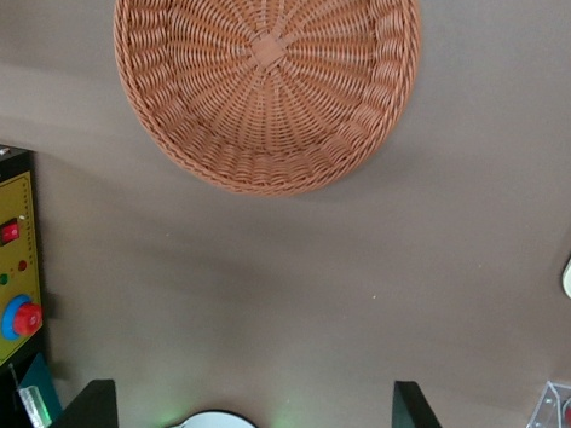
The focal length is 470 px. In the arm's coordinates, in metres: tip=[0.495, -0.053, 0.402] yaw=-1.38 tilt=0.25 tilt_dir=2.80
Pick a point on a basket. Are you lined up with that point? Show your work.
Basket: at (267, 56)
Where the gripper would land: (323, 161)
Gap right in the picture ~ -0.060 m
Gap up in the picture ~ 0.104 m
Picture right, in the arm's axes = (cos(yaw), sin(yaw)) = (cos(-1.38), sin(-1.38)) = (0.190, -0.982)
Picture up, in the arm's axes = (-sin(yaw), cos(yaw)) = (0.982, 0.190)
Move = gap right * picture right + gap up * picture up = -0.060 * (0.190, -0.982) + 0.104 * (0.982, 0.190) = (0.091, 0.079) m
Target = tip + move = (0.495, -0.053) + (0.091, 0.079) = (0.586, 0.026) m
Length of the move = sqrt(0.091**2 + 0.079**2) = 0.121 m
Lined up (within 0.02 m)? 0.121 >= 0.02, so no
